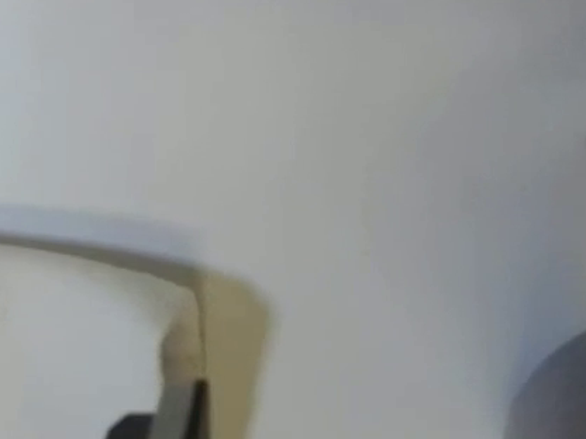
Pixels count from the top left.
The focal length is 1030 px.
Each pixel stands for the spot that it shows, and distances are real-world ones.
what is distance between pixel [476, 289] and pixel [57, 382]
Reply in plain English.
The distance is about 110 millimetres.
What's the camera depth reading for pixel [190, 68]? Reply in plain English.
Looks like 248 millimetres.
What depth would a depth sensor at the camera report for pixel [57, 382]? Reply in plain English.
Its depth is about 265 millimetres.
